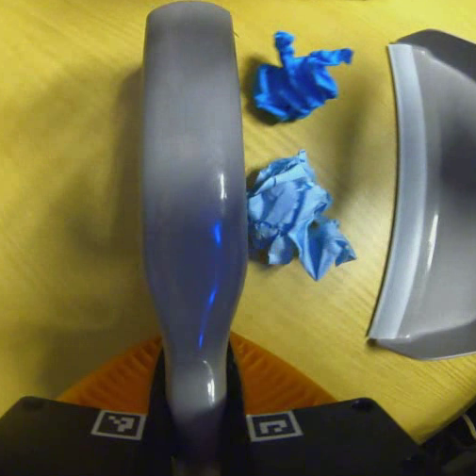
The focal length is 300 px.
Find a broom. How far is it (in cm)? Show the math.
Location: (190, 178)
Opposite edges: (145, 267), (246, 264)
Size in the image = sqrt((246 - 145)^2 + (267 - 264)^2) = 101 px
Real size ≈ 2.9 cm
Distance from the camera = focal length * real size / size in the image = 300 * 2.9 / 101 = 8.6 cm
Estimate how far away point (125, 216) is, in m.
0.140
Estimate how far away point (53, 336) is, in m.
0.137
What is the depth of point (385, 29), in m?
0.144
